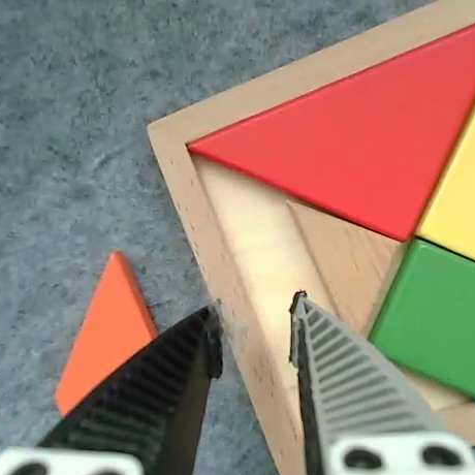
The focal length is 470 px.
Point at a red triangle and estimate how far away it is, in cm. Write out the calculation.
Position in the image: (359, 147)
Edge pixels: (348, 77), (412, 231)
Size in pixels = √((412 − 348)² + (231 − 77)²) = 167 px
Physical size ≈ 4.6 cm
Distance = focal length × physical size ÷ size in pixels = 470 × 4.6 ÷ 167 = 12.9 cm
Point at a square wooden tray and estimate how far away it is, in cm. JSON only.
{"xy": [250, 248], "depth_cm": 14.2}
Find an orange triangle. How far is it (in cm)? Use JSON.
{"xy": [117, 327], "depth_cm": 14.0}
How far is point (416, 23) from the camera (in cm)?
12.8
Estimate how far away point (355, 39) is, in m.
0.130
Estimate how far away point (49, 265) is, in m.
0.150
